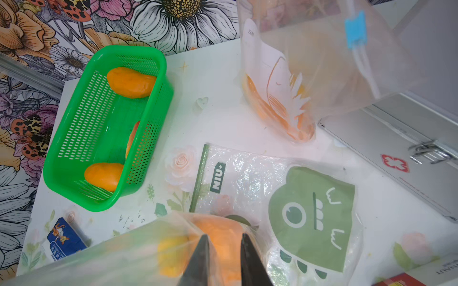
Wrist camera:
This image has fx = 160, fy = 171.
Query: Are the gripper fingertips closer than 600 mm to the metal case seen at x=408, y=148?
Result: yep
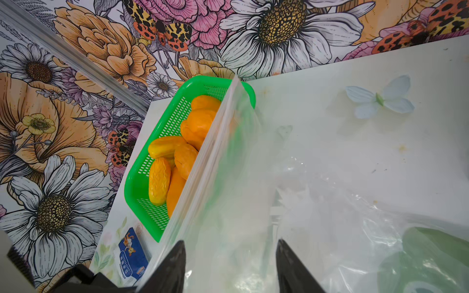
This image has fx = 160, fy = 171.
Query: Are the gripper fingertips closer than 100 mm to the mangoes seen at x=192, y=126?
Result: nope
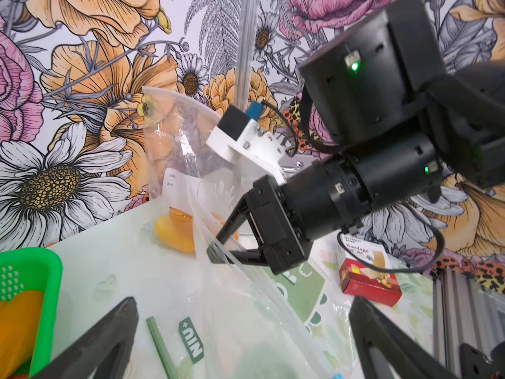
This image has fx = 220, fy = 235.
Query: Are the gripper fingertips closer than 200 mm to the yellow mango seen at x=175, y=234?
Result: nope
